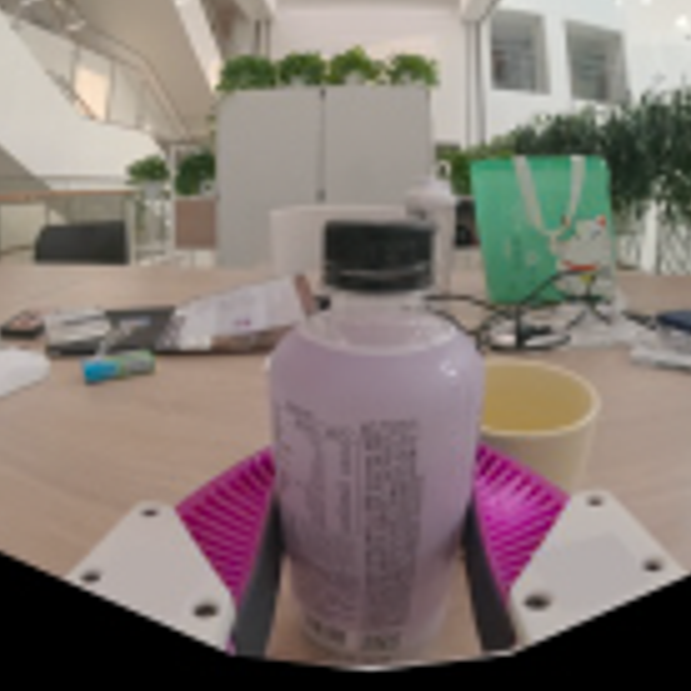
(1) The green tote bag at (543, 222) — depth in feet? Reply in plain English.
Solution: It's about 2.2 ft away.
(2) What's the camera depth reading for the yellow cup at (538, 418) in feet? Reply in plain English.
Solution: 0.8 ft or so.
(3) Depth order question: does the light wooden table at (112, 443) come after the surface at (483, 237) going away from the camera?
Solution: no
